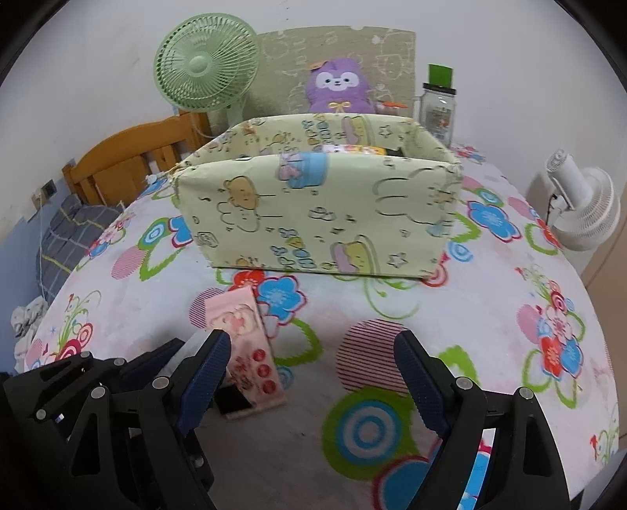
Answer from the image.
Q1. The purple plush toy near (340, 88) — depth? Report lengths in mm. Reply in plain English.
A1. In this image, the depth of the purple plush toy near (340, 88) is roughly 388 mm.

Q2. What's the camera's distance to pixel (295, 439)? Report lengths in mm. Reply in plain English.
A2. The distance from the camera to pixel (295, 439) is 110 mm.

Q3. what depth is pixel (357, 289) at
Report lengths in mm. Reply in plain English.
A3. Pixel (357, 289) is at a depth of 181 mm.

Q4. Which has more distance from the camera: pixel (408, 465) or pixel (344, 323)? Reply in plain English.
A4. Between pixel (344, 323) and pixel (408, 465), the one lying at greater depth is pixel (344, 323).

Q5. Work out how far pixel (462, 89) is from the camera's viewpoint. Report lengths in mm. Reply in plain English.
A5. The camera depth at pixel (462, 89) is 387 mm.

